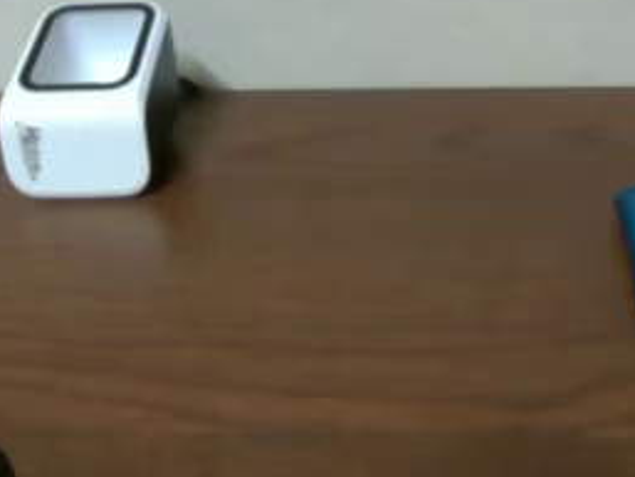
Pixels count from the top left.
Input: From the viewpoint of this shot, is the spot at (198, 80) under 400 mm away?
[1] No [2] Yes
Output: 1
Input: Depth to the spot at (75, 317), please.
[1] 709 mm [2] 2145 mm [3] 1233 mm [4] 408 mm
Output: 4
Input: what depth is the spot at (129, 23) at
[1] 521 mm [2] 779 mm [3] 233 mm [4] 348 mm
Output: 1
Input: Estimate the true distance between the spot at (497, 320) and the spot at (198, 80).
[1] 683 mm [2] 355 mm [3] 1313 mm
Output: 2
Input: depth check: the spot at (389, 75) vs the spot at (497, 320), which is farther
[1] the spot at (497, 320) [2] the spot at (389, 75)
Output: 2
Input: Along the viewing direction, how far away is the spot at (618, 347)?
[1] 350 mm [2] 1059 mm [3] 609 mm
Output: 1
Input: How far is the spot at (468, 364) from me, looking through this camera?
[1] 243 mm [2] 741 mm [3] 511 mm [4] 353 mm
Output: 4
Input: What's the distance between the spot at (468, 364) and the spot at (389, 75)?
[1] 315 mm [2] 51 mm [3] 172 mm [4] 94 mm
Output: 1
